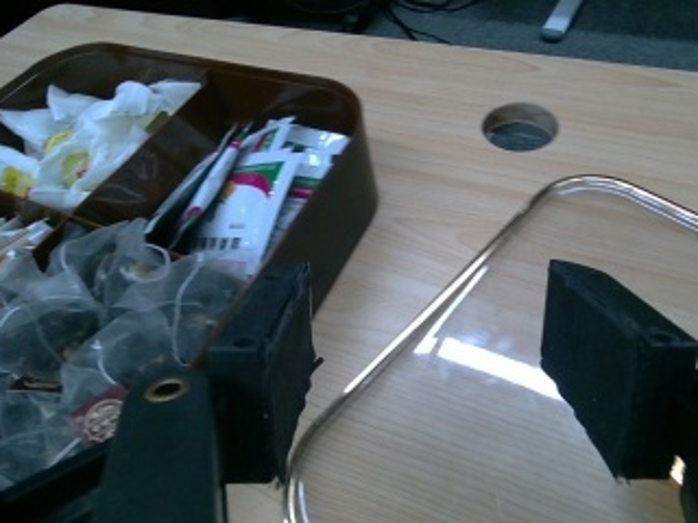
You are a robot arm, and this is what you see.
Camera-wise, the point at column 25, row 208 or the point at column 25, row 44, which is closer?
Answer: point at column 25, row 208
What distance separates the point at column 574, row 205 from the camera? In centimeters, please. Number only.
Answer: 26
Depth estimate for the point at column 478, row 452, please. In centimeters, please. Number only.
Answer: 20
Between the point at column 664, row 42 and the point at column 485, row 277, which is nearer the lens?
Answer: point at column 485, row 277
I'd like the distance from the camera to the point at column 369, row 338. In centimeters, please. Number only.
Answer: 24
